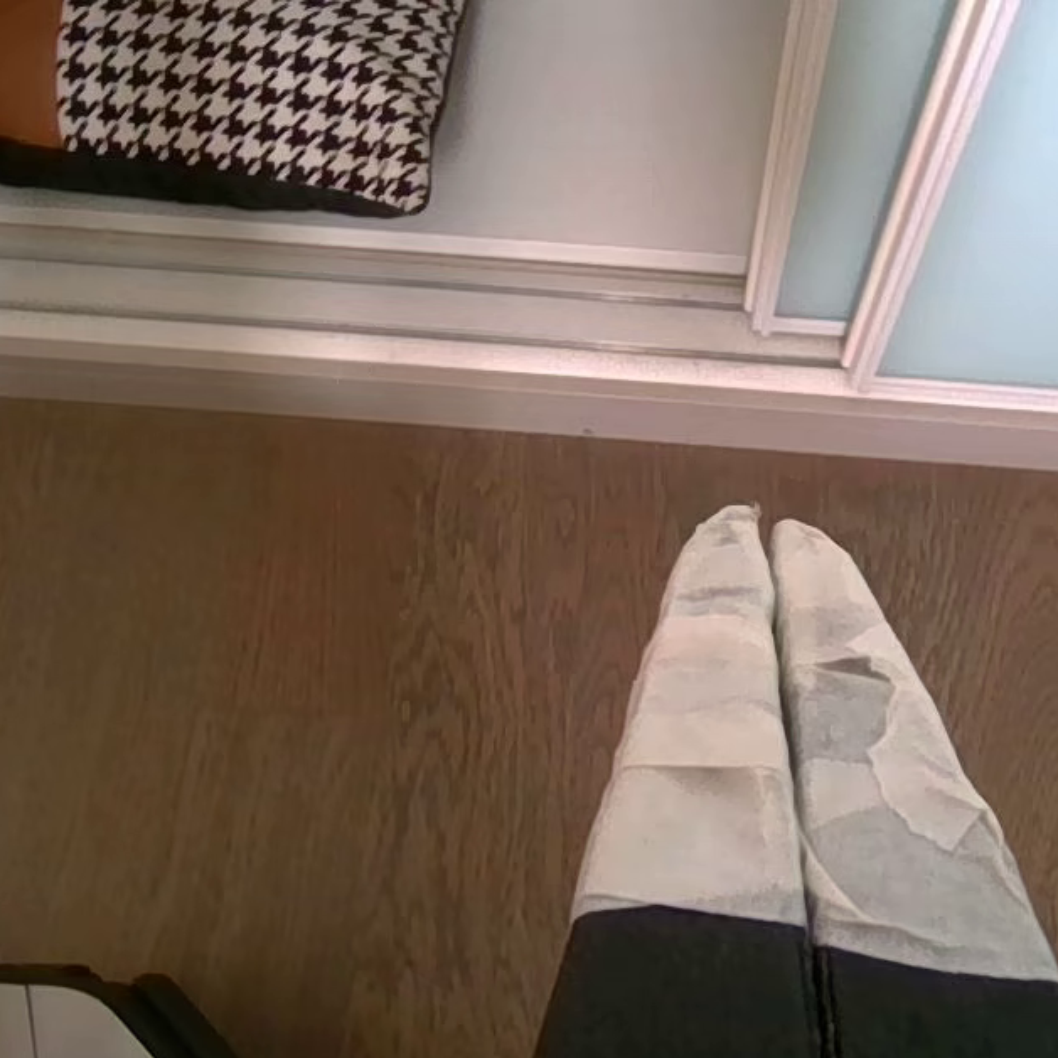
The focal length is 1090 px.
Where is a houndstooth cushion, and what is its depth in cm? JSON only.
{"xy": [277, 90], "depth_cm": 68.3}
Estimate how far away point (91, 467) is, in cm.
79.5
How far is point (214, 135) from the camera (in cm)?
68.7
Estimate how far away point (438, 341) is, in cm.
76.2
